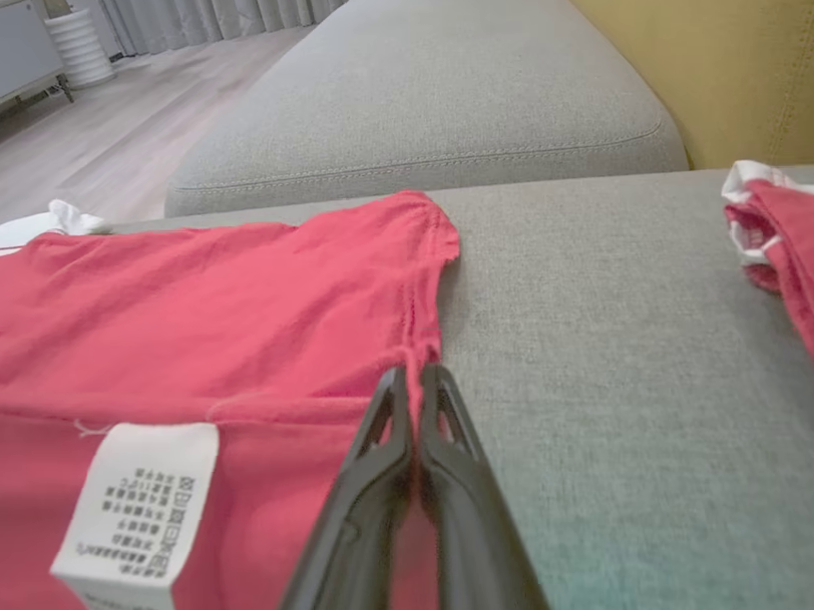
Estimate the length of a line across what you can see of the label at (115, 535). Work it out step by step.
Actual size ≈ 2.5 cm
Endpoints: (67, 531), (192, 543)
Apparent size = √((192 − 67)² + (543 − 531)²) = 126 px
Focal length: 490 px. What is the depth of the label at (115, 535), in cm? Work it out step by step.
Depth = focal length × actual size ÷ apparent size = 490 × 2.5 ÷ 126 = 9.7 cm
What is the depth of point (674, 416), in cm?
16.2
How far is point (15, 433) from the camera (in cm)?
15.4
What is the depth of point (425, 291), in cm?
20.3
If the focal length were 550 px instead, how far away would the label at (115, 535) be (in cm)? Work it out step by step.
Depth = focal length × actual size ÷ apparent size = 550 × 2.5 ÷ 126 = 10.9 cm
